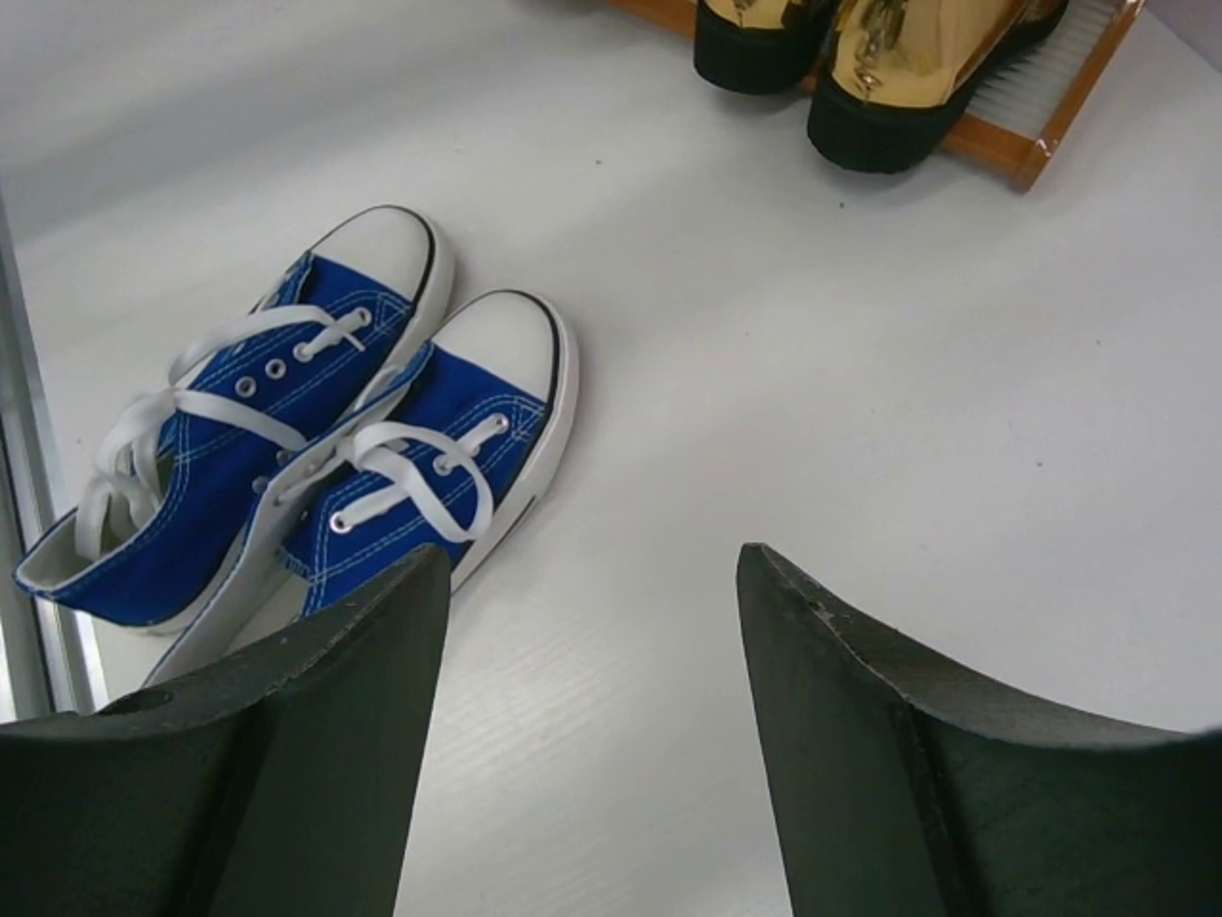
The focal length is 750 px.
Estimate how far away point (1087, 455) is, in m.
0.36
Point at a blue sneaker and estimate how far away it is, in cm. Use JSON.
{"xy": [149, 545], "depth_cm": 30.8}
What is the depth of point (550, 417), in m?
0.35
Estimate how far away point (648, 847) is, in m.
0.31
